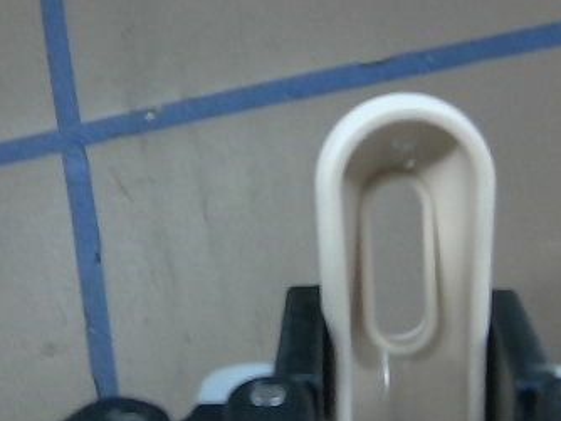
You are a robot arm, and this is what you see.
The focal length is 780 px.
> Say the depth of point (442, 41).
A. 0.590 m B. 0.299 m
B
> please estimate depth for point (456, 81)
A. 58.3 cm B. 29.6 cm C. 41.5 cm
B
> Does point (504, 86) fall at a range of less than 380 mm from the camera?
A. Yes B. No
A
